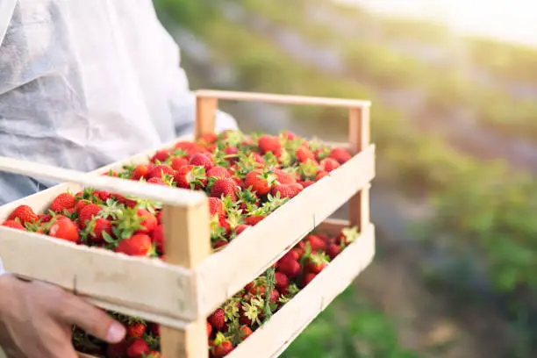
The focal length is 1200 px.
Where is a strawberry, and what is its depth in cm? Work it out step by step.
Position in the image: (135, 246)
Endpoints: (116, 247), (151, 244)
Span in the image = sqrt((151 - 116)^2 + (247 - 244)^2) = 35 px
Real span: about 3.7 cm
Distance from the camera = focal length * real span / span in the image = 1200 * 3.7 / 35 = 126.9 cm
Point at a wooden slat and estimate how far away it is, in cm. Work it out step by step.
Position in the image: (280, 232)
Endpoints: (199, 295), (373, 158)
Span in the image = sqrt((373 - 199)^2 + (295 - 158)^2) = 221 px
Real span: about 25.4 cm
Distance from the camera = focal length * real span / span in the image = 1200 * 25.4 / 221 = 137.9 cm
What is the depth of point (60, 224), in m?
1.33
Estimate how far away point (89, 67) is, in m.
1.64
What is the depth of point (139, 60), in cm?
179.6
